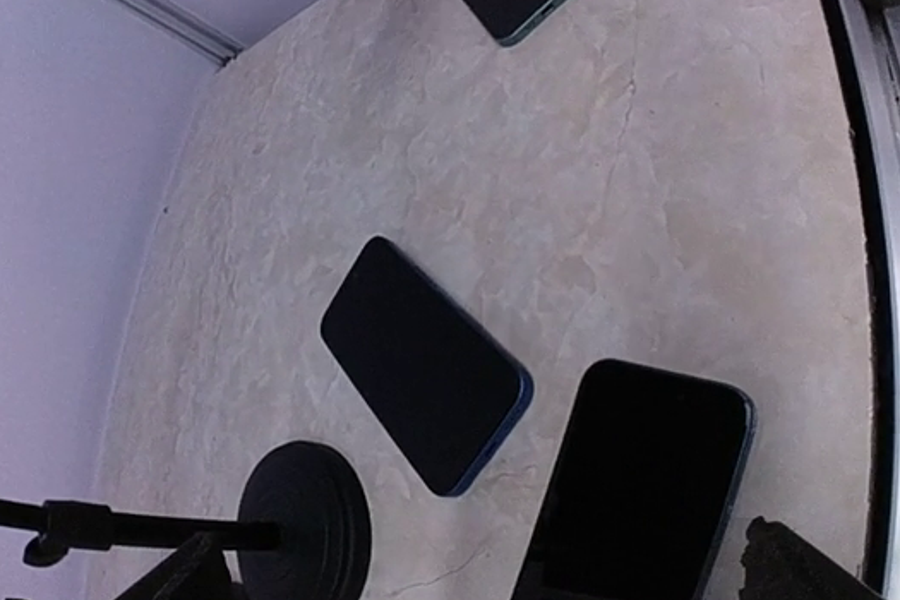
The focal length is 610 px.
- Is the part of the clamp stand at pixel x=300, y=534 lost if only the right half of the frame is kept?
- Yes.
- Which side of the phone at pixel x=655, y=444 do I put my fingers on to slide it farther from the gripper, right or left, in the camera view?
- Left.
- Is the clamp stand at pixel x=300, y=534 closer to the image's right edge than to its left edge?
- No.
